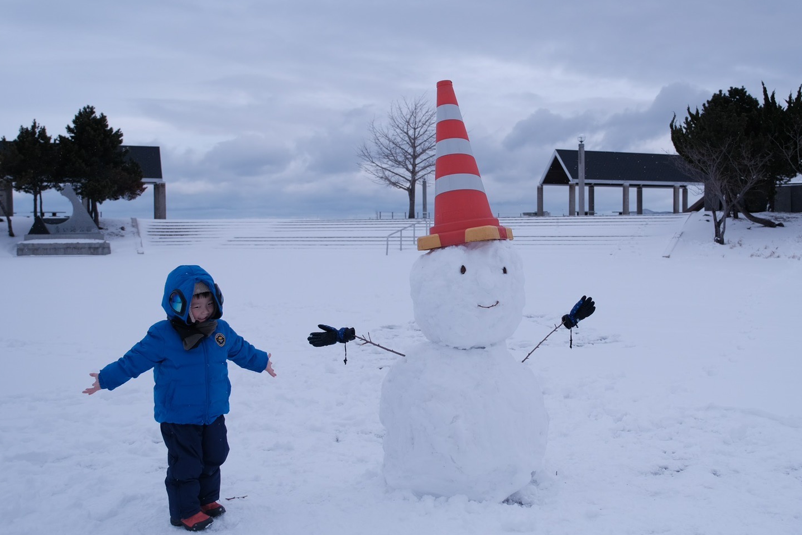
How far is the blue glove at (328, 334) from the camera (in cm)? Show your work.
Edge pixels: (307, 338), (354, 332)
Physical size ≈ 30.6 cm
Size in the image = √((354 - 307)² + (338 - 332)²) = 47 px
Focal length ≈ 620 px
Depth = focal length × physical size / size in the image = 620 × 30.6 / 47 = 403.7 cm
